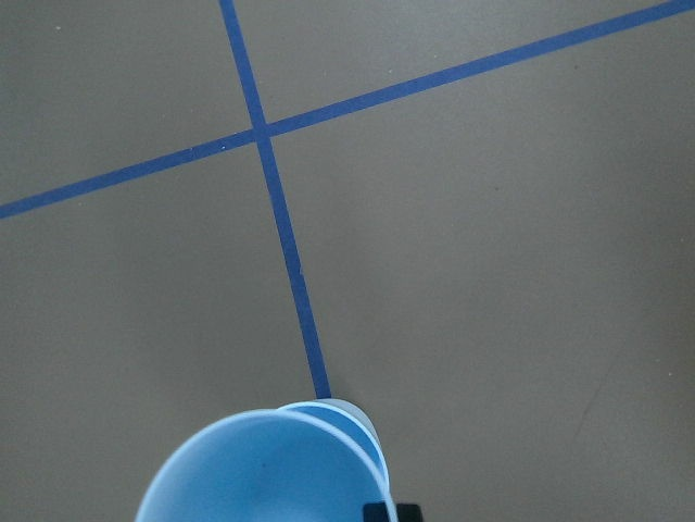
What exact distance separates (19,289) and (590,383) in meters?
0.394

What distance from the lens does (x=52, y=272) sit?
35.9 centimetres

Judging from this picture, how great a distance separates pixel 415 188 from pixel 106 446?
27.2 cm

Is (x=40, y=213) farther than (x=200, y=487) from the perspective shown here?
Yes

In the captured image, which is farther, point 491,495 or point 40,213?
point 40,213

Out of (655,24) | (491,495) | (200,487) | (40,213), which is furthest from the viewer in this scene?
(40,213)

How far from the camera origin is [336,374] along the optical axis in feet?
1.079

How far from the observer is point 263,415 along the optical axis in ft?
0.636

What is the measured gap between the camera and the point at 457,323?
32.4cm

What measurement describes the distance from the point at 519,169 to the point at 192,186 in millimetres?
225

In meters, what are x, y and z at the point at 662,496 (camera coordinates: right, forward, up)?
(0.189, 0.299, -0.142)

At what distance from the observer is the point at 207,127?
35.9 cm

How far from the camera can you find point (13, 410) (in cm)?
34.9

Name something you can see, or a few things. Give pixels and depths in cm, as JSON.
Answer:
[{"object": "held cup", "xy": [265, 471], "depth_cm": 21.5}]

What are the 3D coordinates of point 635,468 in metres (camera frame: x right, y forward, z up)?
(0.175, 0.303, -0.127)

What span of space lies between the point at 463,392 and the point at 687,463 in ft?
0.454

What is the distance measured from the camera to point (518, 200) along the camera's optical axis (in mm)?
329

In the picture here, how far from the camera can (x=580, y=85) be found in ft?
1.093
